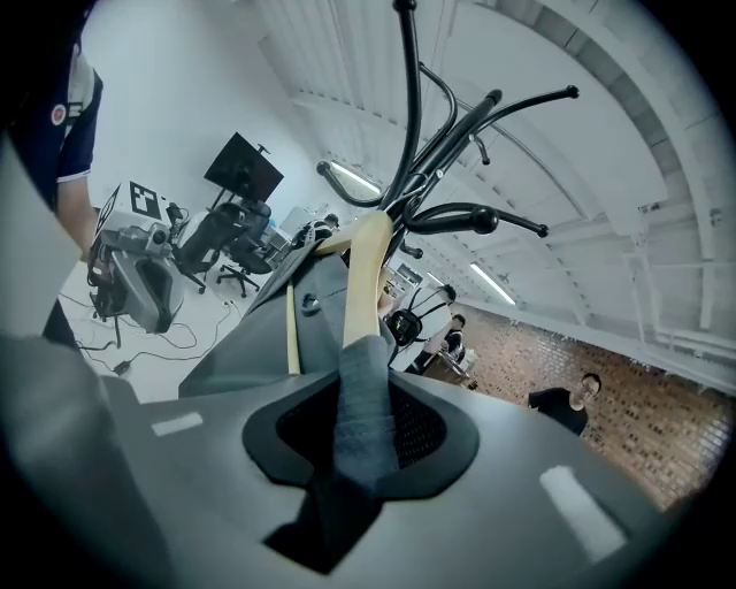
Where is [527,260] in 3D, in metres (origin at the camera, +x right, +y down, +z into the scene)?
(2.478, -0.374, 2.082)

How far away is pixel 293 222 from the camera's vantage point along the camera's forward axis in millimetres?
3988

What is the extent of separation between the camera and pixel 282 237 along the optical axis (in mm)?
3613

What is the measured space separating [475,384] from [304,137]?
6.161 metres

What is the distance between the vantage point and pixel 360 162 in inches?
123.61

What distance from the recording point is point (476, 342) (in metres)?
3.797

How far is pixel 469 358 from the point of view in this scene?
11.211 feet

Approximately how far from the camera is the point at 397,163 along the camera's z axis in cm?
247.4

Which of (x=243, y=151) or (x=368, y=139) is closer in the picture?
(x=243, y=151)

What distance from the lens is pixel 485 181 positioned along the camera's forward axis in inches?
61.93

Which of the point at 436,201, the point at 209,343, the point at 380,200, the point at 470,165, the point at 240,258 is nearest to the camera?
the point at 380,200

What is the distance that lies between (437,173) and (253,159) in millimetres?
3099

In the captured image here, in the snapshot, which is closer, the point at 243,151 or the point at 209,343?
the point at 209,343

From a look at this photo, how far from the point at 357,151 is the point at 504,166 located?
2.583 m

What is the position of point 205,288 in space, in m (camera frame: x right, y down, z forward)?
(-2.027, 0.042, 1.719)

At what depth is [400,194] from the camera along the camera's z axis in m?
0.200

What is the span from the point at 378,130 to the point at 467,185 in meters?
1.302
